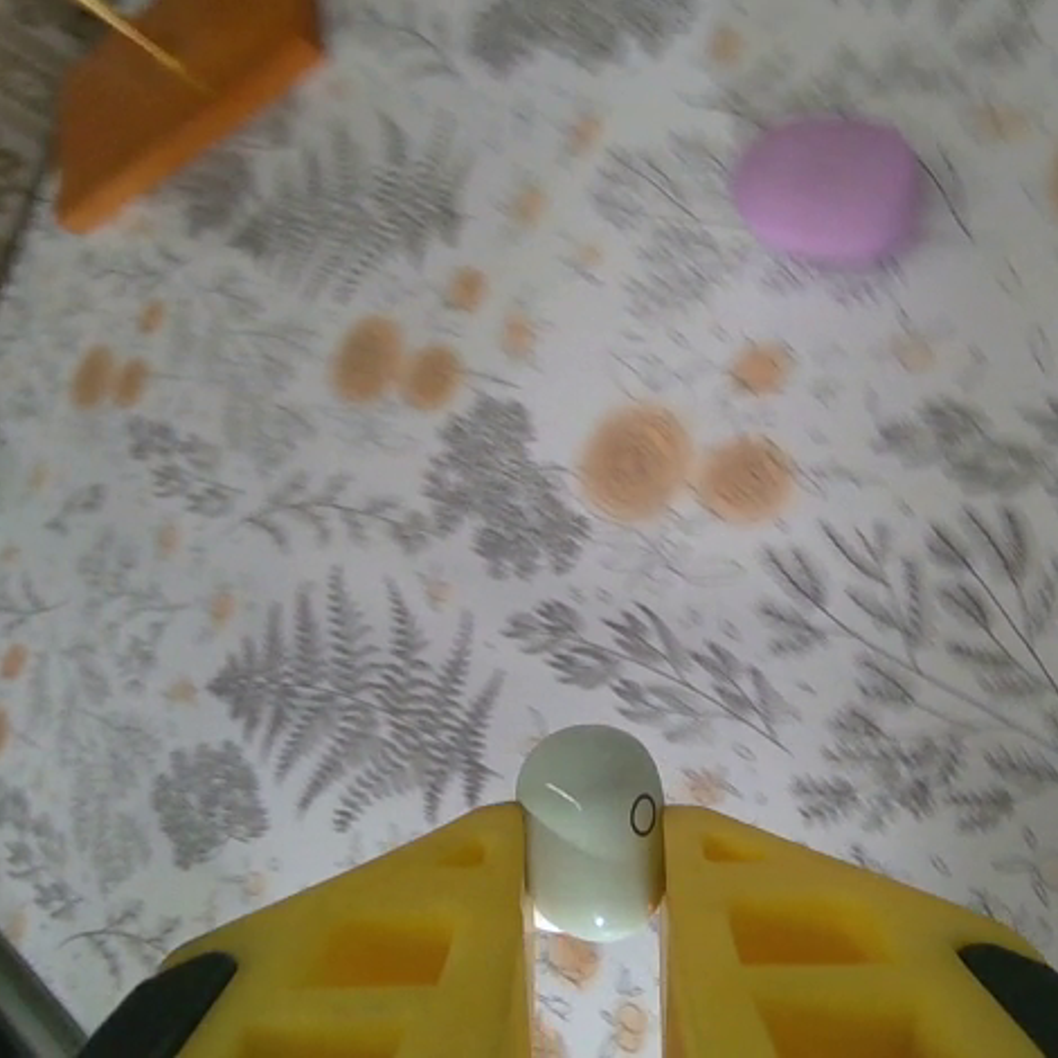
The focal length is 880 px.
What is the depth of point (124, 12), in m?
0.579
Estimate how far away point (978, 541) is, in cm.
24.7
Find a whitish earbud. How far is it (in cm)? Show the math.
Position in the image: (593, 822)
Endpoints: (589, 725), (589, 939)
Apparent span = 939 − 725 = 214 px
True span ≈ 2.1 cm
Depth = focal length × true span ÷ apparent span = 880 × 2.1 ÷ 214 = 8.6 cm
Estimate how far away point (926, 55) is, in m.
0.288
